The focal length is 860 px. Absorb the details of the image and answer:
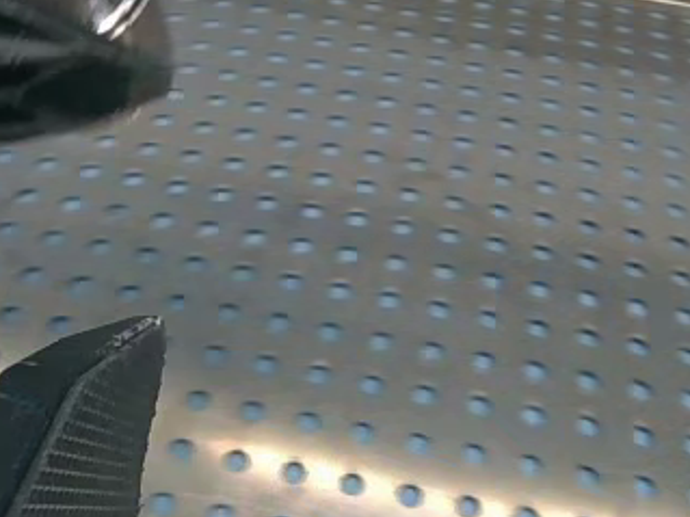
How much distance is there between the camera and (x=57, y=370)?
8.3 cm

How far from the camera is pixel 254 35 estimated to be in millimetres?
375

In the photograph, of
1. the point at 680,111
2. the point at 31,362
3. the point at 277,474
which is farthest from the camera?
the point at 680,111

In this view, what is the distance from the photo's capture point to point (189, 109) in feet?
1.12

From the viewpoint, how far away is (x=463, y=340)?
282 mm

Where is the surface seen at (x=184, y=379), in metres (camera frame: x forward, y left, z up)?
(0.261, 0.049, -0.037)

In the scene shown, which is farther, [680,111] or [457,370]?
[680,111]

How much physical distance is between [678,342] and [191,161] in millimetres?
187

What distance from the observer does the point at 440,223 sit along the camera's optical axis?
1.033 ft

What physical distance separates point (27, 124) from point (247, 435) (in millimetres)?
130

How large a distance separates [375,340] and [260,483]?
63 millimetres

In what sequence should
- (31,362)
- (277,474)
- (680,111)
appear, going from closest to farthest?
1. (31,362)
2. (277,474)
3. (680,111)

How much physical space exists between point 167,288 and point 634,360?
0.515 ft

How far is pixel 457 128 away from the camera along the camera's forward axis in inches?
13.75

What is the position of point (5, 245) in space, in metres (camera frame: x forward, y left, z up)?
(0.287, 0.114, 0.004)

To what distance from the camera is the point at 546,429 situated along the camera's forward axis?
263 millimetres

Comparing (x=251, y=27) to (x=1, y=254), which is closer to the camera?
(x=1, y=254)

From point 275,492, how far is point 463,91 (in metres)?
0.20

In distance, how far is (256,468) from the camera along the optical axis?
0.24 m

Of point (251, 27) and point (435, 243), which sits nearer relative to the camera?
point (435, 243)

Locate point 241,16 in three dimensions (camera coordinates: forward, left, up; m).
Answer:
(0.383, 0.047, 0.109)

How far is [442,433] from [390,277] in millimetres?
62

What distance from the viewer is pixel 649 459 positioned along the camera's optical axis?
26.0cm
